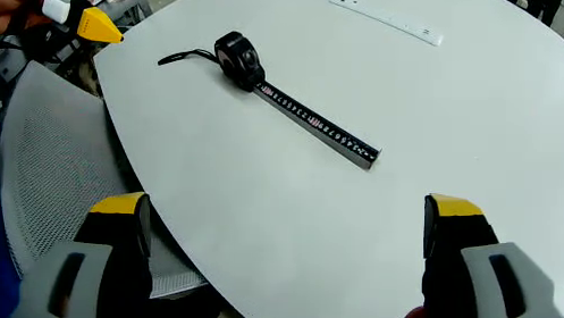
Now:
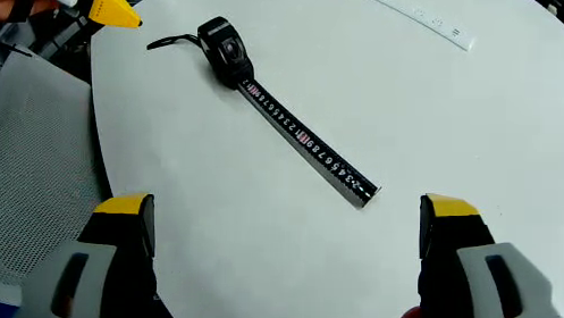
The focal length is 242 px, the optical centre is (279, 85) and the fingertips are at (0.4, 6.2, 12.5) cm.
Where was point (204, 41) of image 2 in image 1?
[224, 52]
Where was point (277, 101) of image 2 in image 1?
[290, 97]
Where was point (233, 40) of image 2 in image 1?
[249, 49]
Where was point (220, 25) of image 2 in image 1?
[236, 38]
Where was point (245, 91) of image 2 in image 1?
[260, 92]
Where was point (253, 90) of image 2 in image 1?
[267, 90]
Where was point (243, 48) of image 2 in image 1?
[256, 56]
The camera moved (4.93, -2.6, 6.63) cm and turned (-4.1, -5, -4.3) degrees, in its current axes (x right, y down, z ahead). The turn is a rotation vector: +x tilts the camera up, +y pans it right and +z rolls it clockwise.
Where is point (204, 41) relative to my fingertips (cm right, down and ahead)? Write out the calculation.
In image 1: (224, 52)
Lens distortion: small
Corrected for the turn = (224, 52) rotated by (4.1, 5, 4.3) degrees = (249, 32)
Parallax in x = 249 - 204 = 45 px
Pixels from centre = 249 - 279 = -30 px
Depth = (focal length * move right - pixels from centre * move ahead) / parallax = (242 * 4.93 - (-30) * 6.63) / 45 = (1193.06 - (-198.9)) / 45 = 1391.96 / 45 = 30.9 cm
Right of the camera: about -9.9 cm
Down from the camera: about -5.9 cm
Offset = (right, down, depth) - fingertips = (-9.9, -5.9, 30.9) - (0.4, 6.2, 12.5) = (-10.3, -12.1, 18.4) cm
Between the fingers? no
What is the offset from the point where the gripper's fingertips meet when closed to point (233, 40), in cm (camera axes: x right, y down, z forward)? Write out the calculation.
In image 1: (249, 49)
Lens distortion: small
Corrected for the turn = (249, 49) rotated by (4.1, 5, 4.3) degrees = (273, 30)
Parallax in x = 273 - 233 = 40 px
Pixels from centre = 273 - 279 = -6 px
Depth = (focal length * move right - pixels from centre * move ahead) / parallax = (242 * 4.93 - (-6) * 6.63) / 40 = (1193.06 - (-39.78)) / 40 = 1232.84 / 40 = 30.8 cm
Right of the camera: about -6.0 cm
Down from the camera: about -5.9 cm
Offset = (right, down, depth) - fingertips = (-6.0, -5.9, 30.8) - (0.4, 6.2, 12.5) = (-6.4, -12.1, 18.3) cm
Between the fingers? no
